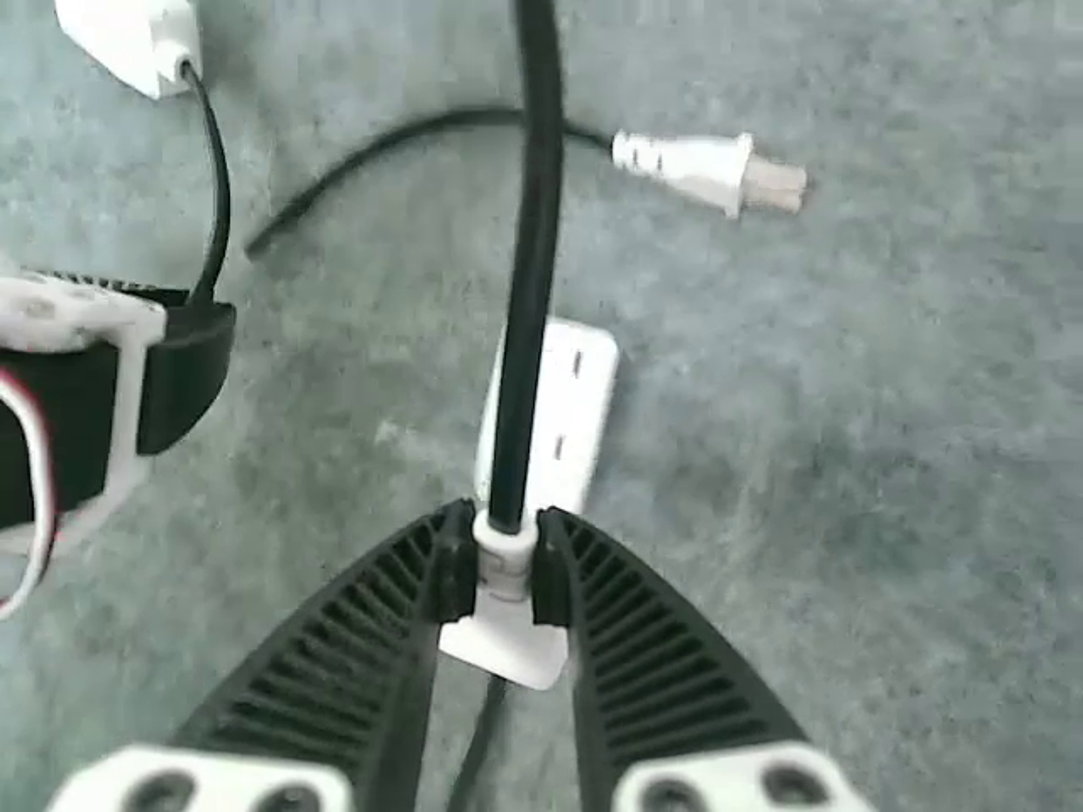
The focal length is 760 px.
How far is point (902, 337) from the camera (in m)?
0.210
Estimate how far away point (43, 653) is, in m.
0.219
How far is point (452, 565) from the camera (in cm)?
11.4
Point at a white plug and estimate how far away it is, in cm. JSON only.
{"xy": [141, 38], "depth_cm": 22.9}
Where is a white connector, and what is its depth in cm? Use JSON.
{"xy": [720, 173], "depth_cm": 20.3}
